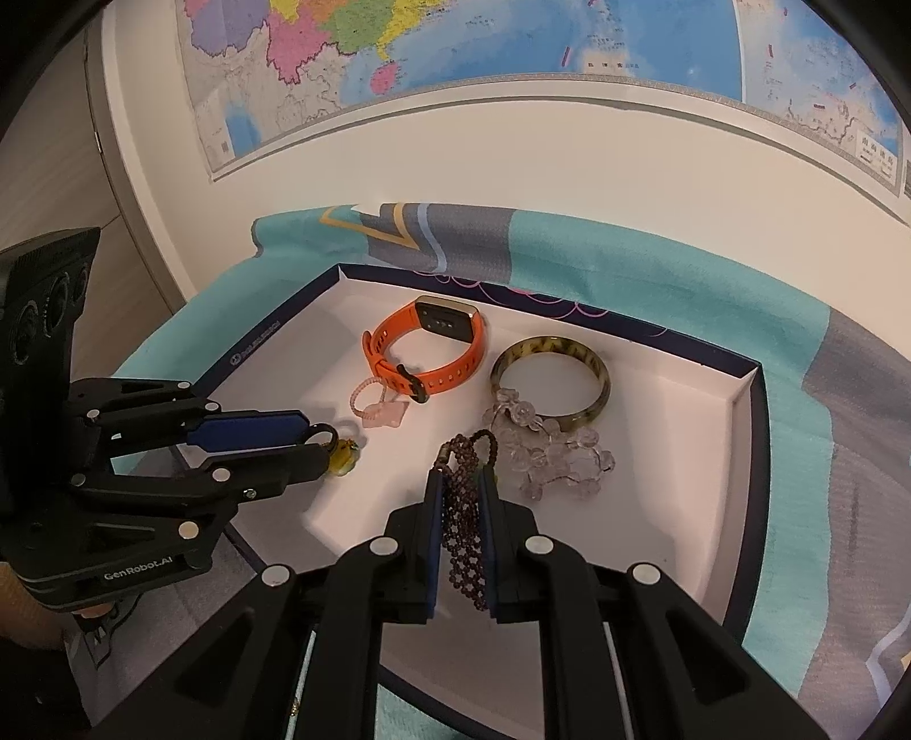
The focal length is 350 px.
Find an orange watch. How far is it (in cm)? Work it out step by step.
Location: (454, 319)
Edge pixels: (380, 377), (480, 314)
Apparent size = √((480 - 380)² + (377 - 314)²) = 118 px
Actual size ≈ 6.4 cm
Distance from the camera = focal length × actual size / apparent size = 350 × 6.4 / 118 = 19.0 cm
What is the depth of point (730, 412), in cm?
14.5
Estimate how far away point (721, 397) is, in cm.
14.9
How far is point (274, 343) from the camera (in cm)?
22.4
